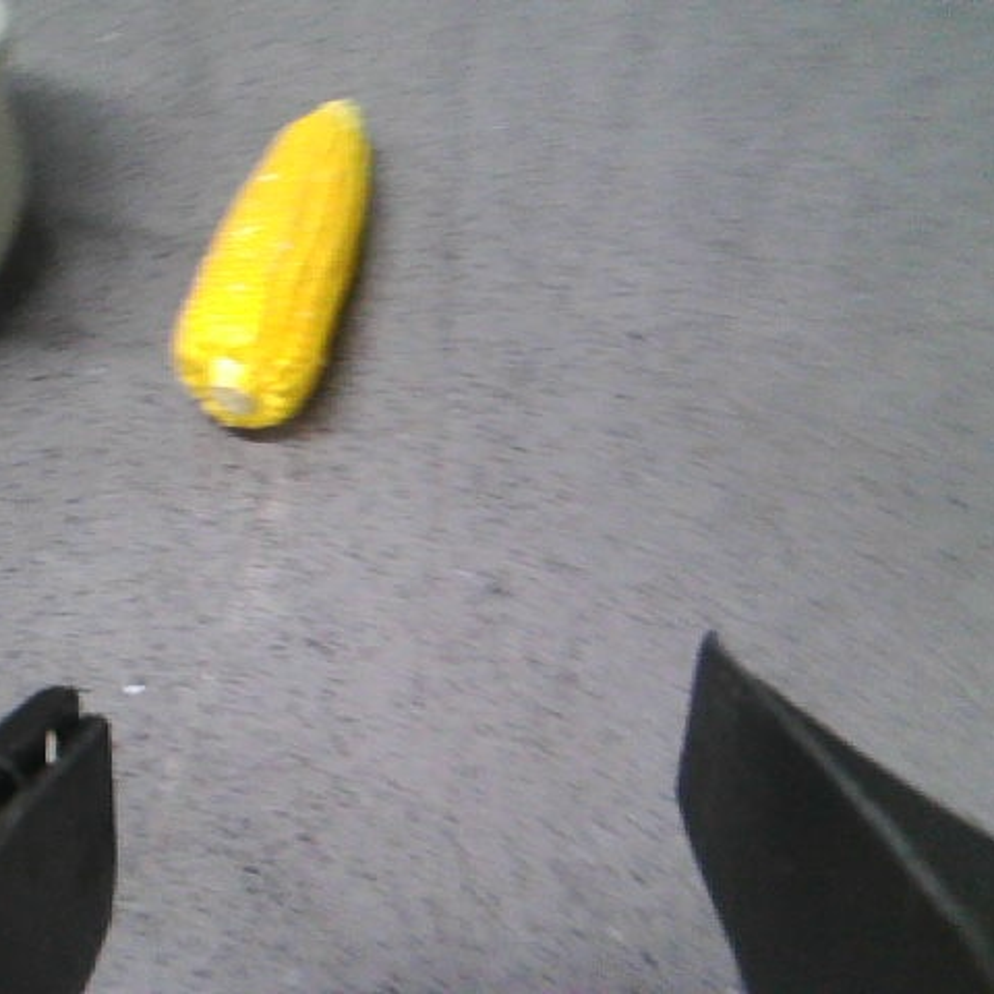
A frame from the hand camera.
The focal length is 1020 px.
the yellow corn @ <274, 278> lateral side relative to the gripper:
Left
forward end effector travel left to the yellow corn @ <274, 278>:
26 cm
